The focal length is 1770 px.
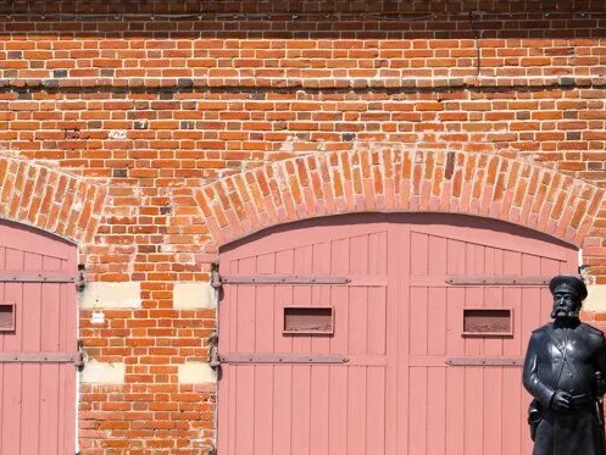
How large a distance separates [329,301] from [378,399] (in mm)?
754

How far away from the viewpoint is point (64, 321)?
1239 centimetres

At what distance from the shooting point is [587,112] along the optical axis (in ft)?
40.0

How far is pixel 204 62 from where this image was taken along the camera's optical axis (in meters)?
12.4

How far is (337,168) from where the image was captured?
12273 mm

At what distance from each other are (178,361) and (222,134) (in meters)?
1.60

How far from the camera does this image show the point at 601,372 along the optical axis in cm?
1001

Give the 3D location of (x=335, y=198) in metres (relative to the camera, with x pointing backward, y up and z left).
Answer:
(-12.24, 0.20, -0.23)

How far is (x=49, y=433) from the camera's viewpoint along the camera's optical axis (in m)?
12.4

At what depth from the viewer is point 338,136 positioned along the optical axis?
12.3 m

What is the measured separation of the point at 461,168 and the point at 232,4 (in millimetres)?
1980

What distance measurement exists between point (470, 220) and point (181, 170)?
203cm

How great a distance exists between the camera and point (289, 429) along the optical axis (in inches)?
485

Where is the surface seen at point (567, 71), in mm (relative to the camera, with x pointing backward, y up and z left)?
(-12226, 1080, -1830)

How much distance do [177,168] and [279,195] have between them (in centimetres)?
74

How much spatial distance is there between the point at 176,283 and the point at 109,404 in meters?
0.96

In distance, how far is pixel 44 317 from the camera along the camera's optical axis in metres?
12.4

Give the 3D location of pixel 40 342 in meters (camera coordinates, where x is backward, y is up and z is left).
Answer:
(-12.40, -0.80, 1.82)
